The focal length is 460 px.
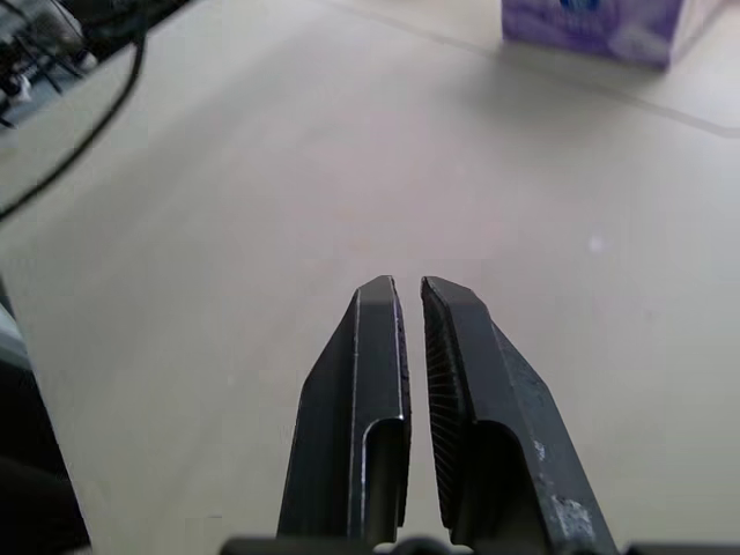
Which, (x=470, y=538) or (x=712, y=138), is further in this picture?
(x=712, y=138)

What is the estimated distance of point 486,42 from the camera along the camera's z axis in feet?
1.158

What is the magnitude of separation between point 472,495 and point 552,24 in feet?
1.143

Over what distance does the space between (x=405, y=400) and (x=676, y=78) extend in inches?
12.80

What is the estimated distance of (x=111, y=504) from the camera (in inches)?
8.67

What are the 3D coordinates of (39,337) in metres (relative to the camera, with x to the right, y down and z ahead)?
(-0.221, 0.041, 0.307)

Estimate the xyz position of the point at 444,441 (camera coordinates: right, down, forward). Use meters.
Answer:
(0.012, 0.024, 0.068)

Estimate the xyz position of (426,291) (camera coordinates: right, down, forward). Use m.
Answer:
(0.012, 0.003, 0.090)

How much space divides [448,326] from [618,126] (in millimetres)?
270

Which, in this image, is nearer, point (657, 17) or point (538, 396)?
point (538, 396)

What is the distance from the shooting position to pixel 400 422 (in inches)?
2.38

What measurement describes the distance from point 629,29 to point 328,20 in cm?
26.1

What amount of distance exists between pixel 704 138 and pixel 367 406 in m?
0.291

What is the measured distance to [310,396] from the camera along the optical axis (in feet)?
0.218

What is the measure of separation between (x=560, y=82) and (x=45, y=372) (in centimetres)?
39.0

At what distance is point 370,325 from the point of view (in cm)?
7.4

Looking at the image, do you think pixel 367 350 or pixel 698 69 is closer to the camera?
pixel 367 350

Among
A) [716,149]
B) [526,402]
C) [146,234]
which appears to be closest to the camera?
[526,402]

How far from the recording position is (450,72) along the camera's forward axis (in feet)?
1.133

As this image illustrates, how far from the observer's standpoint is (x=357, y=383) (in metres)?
0.064

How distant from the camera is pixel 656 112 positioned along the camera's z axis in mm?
277

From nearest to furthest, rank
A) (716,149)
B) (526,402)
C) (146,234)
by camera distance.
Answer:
(526,402) → (716,149) → (146,234)

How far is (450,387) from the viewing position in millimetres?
67
